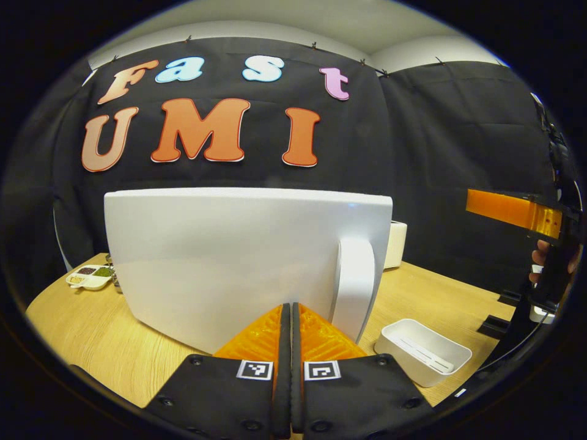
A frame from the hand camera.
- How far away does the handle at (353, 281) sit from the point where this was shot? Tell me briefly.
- 115 millimetres, roughly.
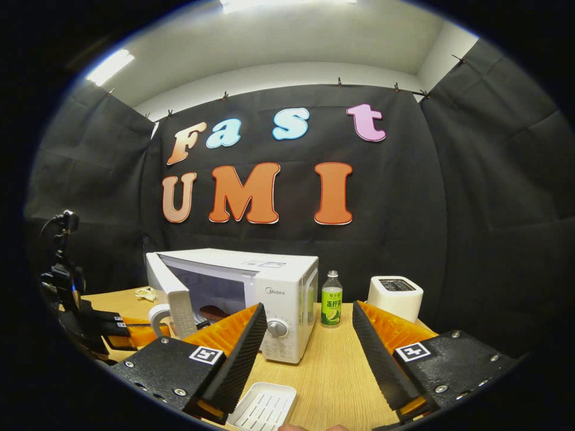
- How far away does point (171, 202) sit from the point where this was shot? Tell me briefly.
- 939 millimetres, roughly.
